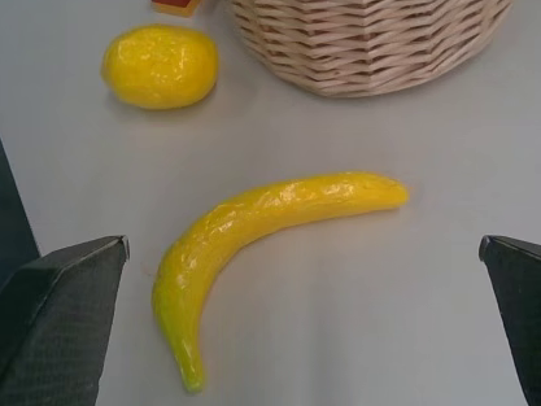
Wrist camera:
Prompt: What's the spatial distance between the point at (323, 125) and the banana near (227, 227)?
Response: It's about 4.2 in.

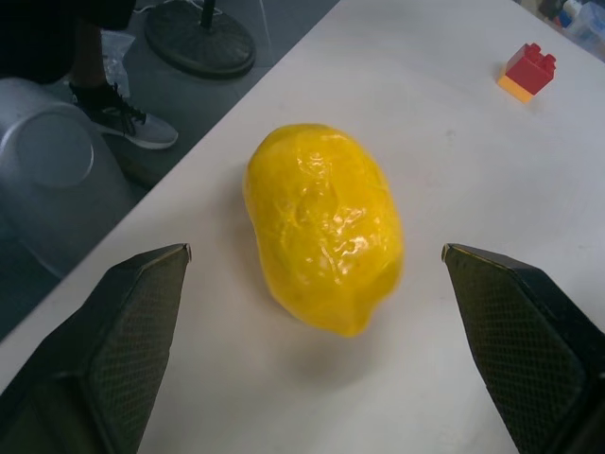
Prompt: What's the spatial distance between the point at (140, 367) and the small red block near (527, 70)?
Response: It's about 13.8 in.

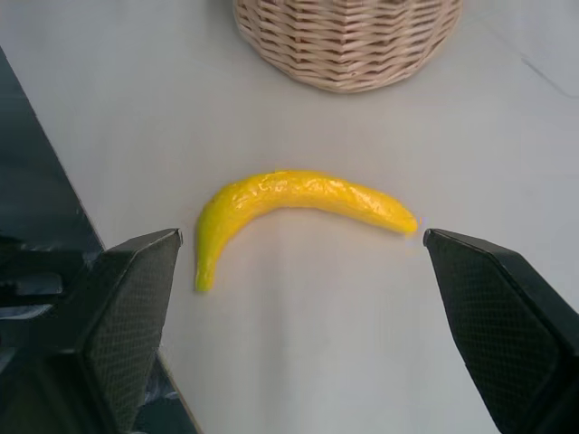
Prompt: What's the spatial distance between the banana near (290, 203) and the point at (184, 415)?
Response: It's about 5.6 in.

